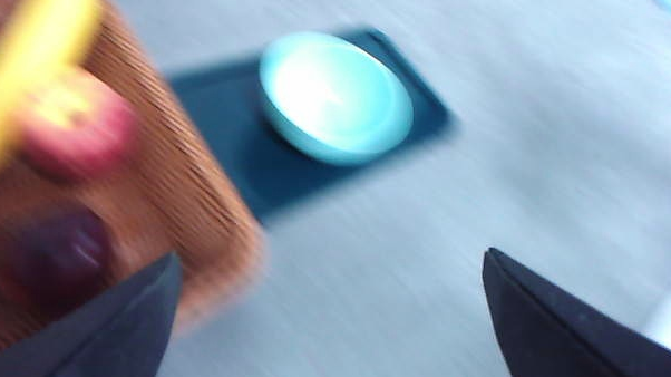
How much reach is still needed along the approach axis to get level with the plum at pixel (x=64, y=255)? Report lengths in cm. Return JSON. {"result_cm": 12.9}
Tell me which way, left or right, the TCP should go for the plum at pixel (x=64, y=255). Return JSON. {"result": "left"}
